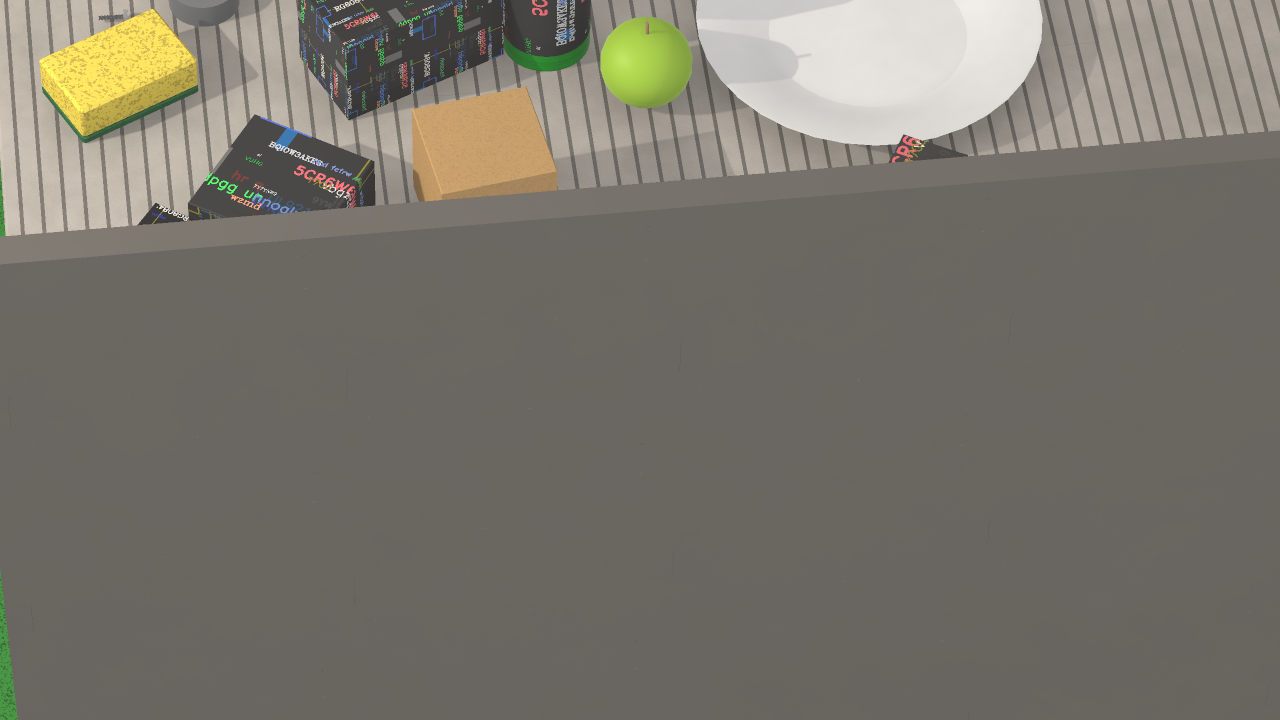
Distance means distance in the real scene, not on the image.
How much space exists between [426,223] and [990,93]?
0.85 metres

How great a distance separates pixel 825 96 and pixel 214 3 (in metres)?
0.43

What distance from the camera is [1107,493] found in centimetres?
327.6

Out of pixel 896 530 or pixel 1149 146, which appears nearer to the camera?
pixel 1149 146

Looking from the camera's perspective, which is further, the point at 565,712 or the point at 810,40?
the point at 810,40

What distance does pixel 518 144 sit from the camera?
3669 mm

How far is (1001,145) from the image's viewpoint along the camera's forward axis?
3781 mm

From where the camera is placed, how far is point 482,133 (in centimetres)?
367.5

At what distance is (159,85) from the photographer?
12.370 ft

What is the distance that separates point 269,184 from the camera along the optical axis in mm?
3680

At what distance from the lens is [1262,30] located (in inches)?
151.77

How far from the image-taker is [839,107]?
12.445 ft

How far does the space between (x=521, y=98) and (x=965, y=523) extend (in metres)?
0.56

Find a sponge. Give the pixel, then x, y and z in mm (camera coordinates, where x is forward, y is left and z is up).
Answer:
[119,75], at (3764, 354, 194)

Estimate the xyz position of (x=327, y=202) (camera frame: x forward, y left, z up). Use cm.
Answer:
(367.0, 20.7, 10.5)

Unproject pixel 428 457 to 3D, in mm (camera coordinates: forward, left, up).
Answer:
(3170, 121, -56)

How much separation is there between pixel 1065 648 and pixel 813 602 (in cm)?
17.4
